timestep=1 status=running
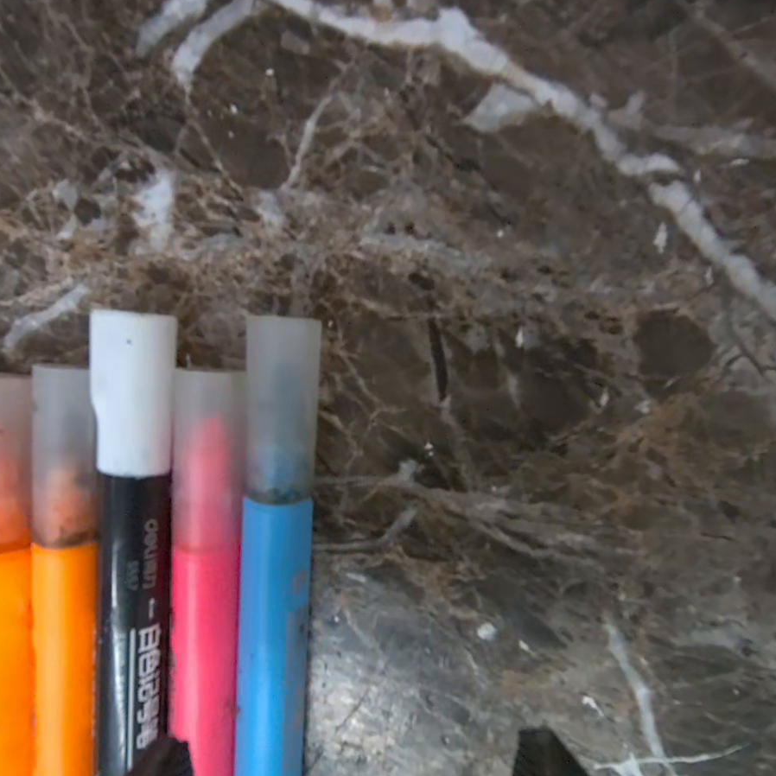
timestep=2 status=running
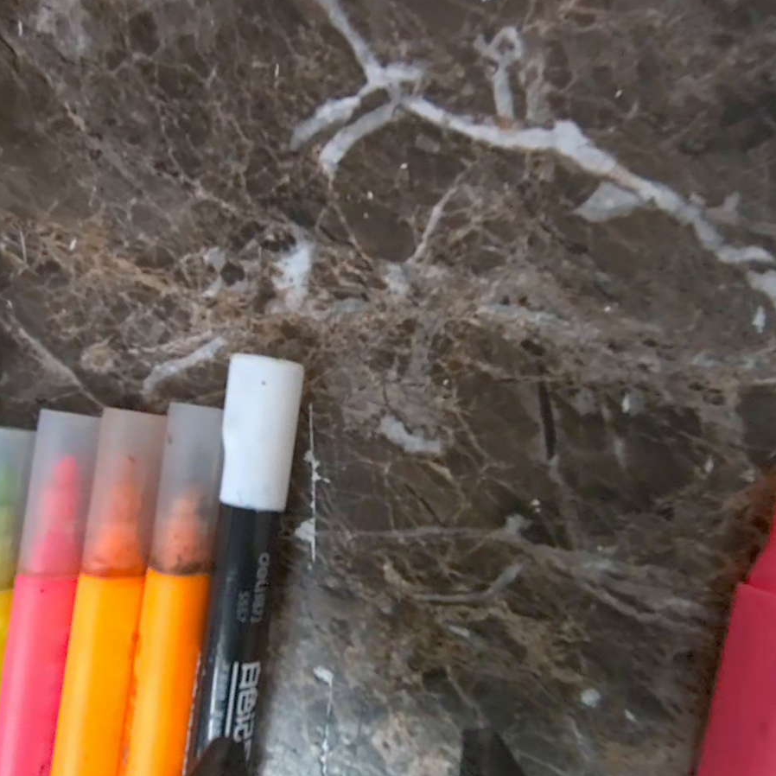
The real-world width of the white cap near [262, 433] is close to 16 mm.
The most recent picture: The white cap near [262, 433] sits 127 mm from the camera.
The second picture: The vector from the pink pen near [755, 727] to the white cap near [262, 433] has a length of 115 mm.
